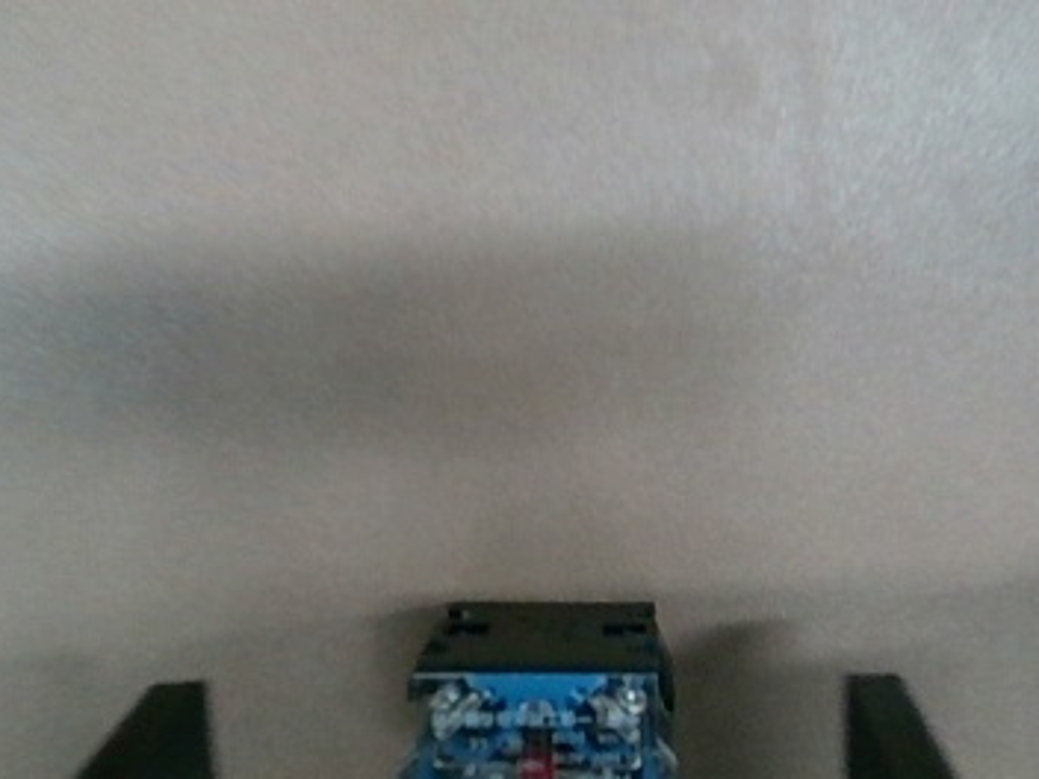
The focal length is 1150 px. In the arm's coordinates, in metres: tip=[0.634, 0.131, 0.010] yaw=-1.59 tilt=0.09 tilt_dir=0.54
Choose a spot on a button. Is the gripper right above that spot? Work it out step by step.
Button: at (541, 771)
Going straight down, the gripper lands at: (528, 703)
Gap right in the picture ~ 0.004 m
Gap up in the picture ~ -0.003 m
Picture right, in the arm's axes = (cos(yaw), sin(yaw)) = (cos(-1.59), sin(-1.59)) = (-0.019, -1.000)
Picture up, in the arm's axes = (-sin(yaw), cos(yaw)) = (1.000, -0.019)
Move = gap right * picture right + gap up * picture up = 0.004 * (-0.019, -1.000) + (-0.003) * (1.000, -0.019) = (-0.003, -0.004) m
Target = tip + move = (0.634, 0.131) + (-0.003, -0.004) = (0.631, 0.127) m
Distance to move = sqrt((-0.003)**2 + (-0.004)**2) = 0.005 m
Lined up (within 0.02 m)? 0.005 < 0.02, so yes
